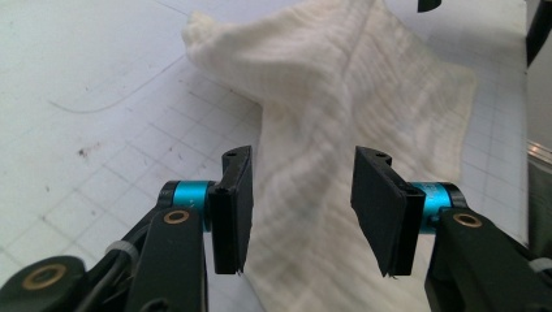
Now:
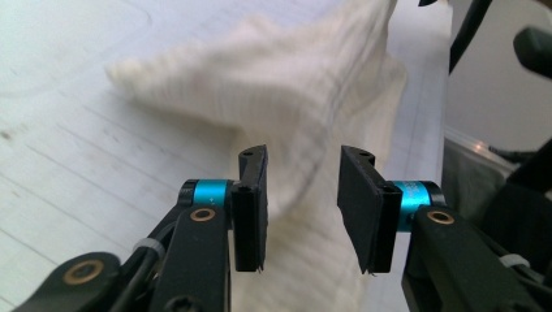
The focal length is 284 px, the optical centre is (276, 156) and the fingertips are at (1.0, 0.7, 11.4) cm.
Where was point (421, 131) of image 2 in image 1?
[499, 149]
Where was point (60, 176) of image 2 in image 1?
[131, 195]
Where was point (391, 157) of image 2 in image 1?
[464, 177]
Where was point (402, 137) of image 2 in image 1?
[478, 155]
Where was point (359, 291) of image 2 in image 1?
out of view
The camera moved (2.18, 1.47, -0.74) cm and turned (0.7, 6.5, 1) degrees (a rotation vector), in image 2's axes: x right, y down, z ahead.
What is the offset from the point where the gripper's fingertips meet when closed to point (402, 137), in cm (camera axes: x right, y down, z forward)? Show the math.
Same point in image 1: (478, 155)
Lens distortion: small
Without the rotation = (478, 155) rotated by (-0.7, -6.5, -1) degrees = (433, 155)
Disparity in x = 433 - 402 = 31 px
Pixels from centre = 433 - 276 = 157 px
Depth = (focal length * move right - pixels from centre * move ahead) / disparity = (284 * 2.18 - 157 * (-0.74)) / 31 = (619.12 - (-116.18)) / 31 = 735.3 / 31 = 23.7 cm
Right of the camera = (x - centre x) * depth / focal length = (402 - 276) * 23.7 / 284 = 10.5 cm
Down from the camera = (y - centre y) * depth / focal length = (137 - 156) * 23.7 / 284 = -1.6 cm
Offset = (right, down, depth) - fingertips = (10.5, -1.6, 23.7) - (1.0, 0.7, 11.4) = (9.5, -2.3, 12.3) cm
If I closed now, would that point be between the fingertips? no
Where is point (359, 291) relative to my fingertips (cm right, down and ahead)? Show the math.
Same point in image 1: out of view, so can't triangulate
Estimated depth ~ 15.1 cm
Right of the camera = (x - centre x) * depth / focal length = (359 - 276) * 15.1 / 284 = 4.4 cm
Down from the camera = (y - centre y) * depth / focal length = (291 - 156) * 15.1 / 284 = 7.2 cm
Offset = (right, down, depth) - fingertips = (4.4, 7.2, 15.1) - (1.0, 0.7, 11.4) = (3.4, 6.5, 3.7) cm
If I closed now, would that point be between the fingertips? no
